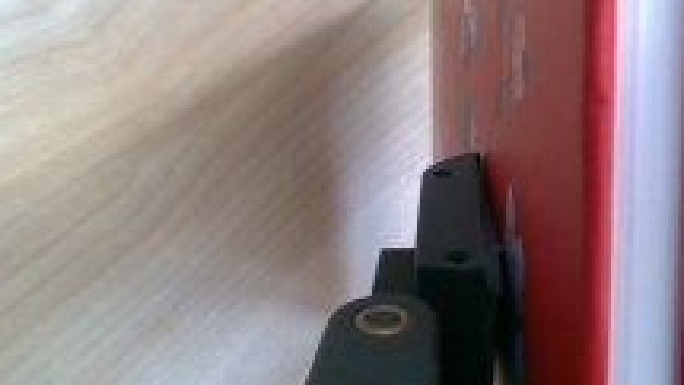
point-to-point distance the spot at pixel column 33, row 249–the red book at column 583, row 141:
25 centimeters.
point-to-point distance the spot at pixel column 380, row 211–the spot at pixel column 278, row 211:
5 centimeters.
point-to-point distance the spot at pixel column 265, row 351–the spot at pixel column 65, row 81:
13 centimeters.
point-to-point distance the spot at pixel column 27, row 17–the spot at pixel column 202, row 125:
7 centimeters.
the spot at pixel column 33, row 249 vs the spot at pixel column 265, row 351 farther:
The spot at pixel column 265, row 351.
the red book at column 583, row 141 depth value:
6 centimeters.
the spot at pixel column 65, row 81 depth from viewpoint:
27 centimeters.
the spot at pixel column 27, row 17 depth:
26 centimeters.
